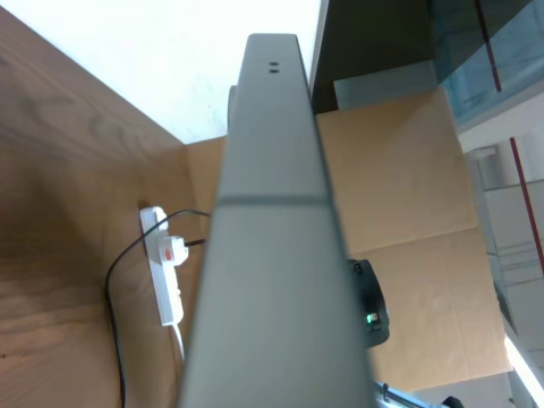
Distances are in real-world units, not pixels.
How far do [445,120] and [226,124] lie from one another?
2.071 feet

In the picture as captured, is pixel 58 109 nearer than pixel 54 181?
No

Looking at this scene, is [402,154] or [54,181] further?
[402,154]

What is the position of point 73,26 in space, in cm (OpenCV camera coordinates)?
(-24.8, -22.1, 46.3)

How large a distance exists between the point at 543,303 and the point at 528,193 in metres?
0.97

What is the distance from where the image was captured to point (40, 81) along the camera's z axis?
0.44 meters

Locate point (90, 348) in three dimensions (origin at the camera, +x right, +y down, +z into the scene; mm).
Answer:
(-208, 165, 424)

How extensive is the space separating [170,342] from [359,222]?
2.042 feet

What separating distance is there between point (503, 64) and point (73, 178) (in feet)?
11.44

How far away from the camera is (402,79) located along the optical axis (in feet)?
3.67

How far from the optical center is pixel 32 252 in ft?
1.19

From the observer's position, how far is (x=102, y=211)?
52.5cm

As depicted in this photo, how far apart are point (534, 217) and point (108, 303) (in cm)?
362.3

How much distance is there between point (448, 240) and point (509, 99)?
0.96 metres

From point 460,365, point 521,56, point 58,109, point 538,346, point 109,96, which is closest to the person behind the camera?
point 58,109

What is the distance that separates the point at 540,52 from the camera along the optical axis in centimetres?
263.0

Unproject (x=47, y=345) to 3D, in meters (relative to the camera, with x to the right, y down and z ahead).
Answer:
(-0.215, 0.135, 0.355)

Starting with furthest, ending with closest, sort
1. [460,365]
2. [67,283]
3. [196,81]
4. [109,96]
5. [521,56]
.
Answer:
1. [521,56]
2. [460,365]
3. [196,81]
4. [109,96]
5. [67,283]

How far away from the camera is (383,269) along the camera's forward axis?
3.446ft

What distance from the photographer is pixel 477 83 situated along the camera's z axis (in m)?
3.19

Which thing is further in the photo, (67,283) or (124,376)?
(124,376)

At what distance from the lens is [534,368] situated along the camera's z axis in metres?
2.85

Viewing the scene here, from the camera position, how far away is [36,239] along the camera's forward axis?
374mm
